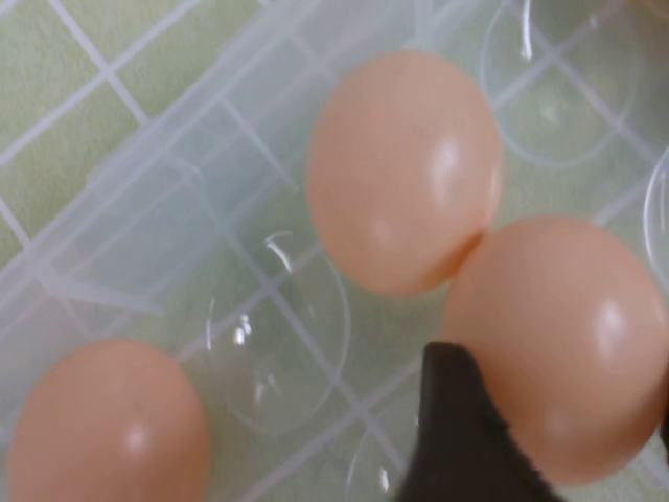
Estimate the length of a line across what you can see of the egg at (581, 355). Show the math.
Physical size ≈ 4.7 cm
Endpoints: (495, 232), (643, 444)
Size in pixels = √((643 − 495)² + (444 − 232)²) = 259 px
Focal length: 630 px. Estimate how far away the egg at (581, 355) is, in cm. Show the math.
Depth = focal length × physical size ÷ size in pixels = 630 × 4.7 ÷ 259 = 11.4 cm
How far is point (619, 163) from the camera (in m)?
0.168
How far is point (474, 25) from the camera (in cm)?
17.8
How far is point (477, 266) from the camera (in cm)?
12.6
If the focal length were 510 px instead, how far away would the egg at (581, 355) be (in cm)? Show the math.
Depth = focal length × physical size ÷ size in pixels = 510 × 4.7 ÷ 259 = 9.3 cm
